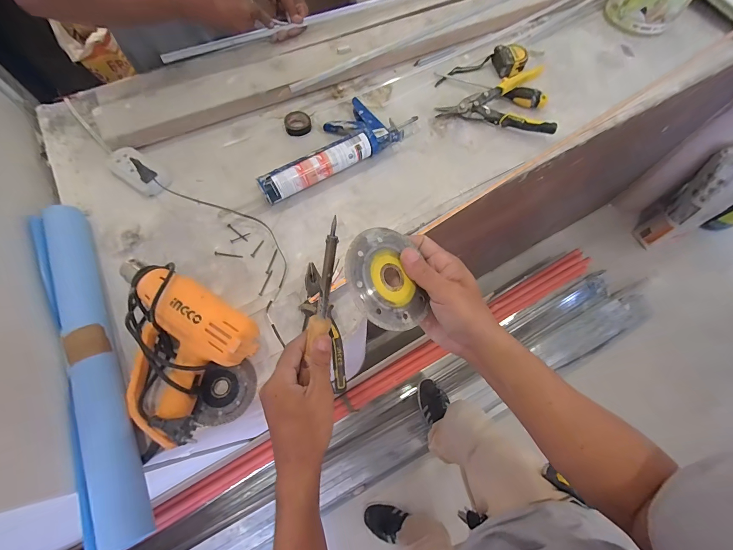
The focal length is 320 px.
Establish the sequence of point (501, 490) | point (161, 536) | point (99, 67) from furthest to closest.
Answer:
point (99, 67) > point (161, 536) > point (501, 490)

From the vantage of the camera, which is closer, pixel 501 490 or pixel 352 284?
pixel 352 284

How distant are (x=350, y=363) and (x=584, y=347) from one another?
3.461 feet

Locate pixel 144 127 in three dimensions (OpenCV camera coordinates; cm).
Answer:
(-42.0, -27.7, 60.1)

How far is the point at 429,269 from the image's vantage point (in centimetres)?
30.2

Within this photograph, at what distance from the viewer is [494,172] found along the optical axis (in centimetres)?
62.5

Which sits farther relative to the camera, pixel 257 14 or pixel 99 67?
pixel 99 67

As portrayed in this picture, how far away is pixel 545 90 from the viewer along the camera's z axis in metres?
0.73

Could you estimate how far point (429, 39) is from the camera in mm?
742

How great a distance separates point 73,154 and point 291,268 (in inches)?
19.68

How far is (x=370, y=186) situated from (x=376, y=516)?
1.09m

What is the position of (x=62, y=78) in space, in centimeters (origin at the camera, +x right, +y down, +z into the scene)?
(-102.6, -66.3, 107.5)

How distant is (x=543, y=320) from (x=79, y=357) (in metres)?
1.50

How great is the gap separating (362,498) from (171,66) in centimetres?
133.7

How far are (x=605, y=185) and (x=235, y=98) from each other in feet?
3.76

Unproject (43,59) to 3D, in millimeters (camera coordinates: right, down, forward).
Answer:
(-1037, -690, 1022)

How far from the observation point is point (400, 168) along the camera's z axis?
634mm

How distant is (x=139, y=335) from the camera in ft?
1.48

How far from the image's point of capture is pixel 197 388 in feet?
1.49

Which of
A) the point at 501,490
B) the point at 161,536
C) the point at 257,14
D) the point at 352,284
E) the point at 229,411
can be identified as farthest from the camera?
the point at 161,536

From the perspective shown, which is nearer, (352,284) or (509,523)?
(352,284)

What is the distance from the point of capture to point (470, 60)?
758 millimetres

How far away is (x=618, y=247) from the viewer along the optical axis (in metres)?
1.78
